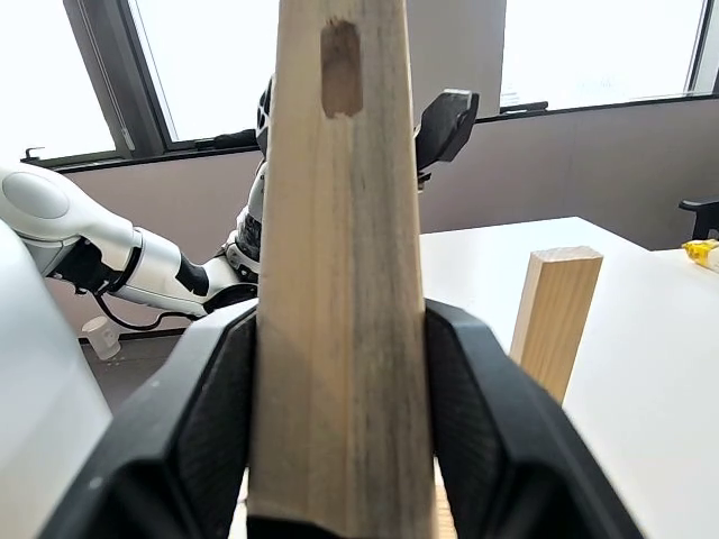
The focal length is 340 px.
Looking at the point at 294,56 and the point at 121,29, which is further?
the point at 121,29

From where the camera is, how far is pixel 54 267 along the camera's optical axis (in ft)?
1.039

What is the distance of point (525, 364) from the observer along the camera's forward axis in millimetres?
225

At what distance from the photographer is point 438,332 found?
0.078 metres

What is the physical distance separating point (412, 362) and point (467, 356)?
16 millimetres

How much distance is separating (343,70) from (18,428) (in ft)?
0.825

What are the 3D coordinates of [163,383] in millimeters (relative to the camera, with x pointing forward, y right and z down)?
(61, -34, 17)

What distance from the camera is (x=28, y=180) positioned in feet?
0.917

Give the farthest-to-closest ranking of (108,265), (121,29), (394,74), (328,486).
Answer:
(121,29) > (108,265) > (394,74) > (328,486)

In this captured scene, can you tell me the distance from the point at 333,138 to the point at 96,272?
34.6 cm

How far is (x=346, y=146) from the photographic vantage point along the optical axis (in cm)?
8.9

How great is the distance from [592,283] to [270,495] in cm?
21.5

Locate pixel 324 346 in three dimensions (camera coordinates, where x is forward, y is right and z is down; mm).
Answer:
(78, -7, 13)

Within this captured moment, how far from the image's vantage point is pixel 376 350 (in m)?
0.077

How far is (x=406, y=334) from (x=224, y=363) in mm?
40

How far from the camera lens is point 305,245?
85 mm

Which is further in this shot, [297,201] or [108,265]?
[108,265]

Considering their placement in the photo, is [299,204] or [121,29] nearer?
[299,204]

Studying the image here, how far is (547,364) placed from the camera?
0.733ft

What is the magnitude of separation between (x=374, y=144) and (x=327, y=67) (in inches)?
0.98

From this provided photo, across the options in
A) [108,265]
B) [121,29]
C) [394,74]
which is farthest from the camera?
[121,29]

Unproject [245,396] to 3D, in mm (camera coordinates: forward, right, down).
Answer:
(77, -24, 25)

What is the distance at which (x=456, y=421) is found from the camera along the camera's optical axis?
0.067 metres
